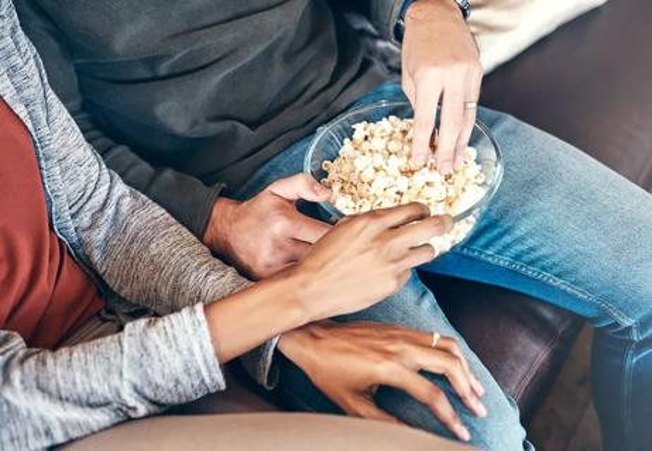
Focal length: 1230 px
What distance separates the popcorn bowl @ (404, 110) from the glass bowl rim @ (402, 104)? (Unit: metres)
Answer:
0.007 metres
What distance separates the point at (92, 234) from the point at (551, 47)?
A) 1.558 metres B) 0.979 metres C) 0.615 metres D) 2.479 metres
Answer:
C) 0.615 metres
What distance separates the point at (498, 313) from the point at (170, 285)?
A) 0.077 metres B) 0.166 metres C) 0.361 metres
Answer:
C) 0.361 metres
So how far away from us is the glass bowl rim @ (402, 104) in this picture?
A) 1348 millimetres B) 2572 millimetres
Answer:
A) 1348 millimetres
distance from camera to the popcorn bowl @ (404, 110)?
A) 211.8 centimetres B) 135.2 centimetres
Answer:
B) 135.2 centimetres
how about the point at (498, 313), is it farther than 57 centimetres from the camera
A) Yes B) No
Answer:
A) Yes
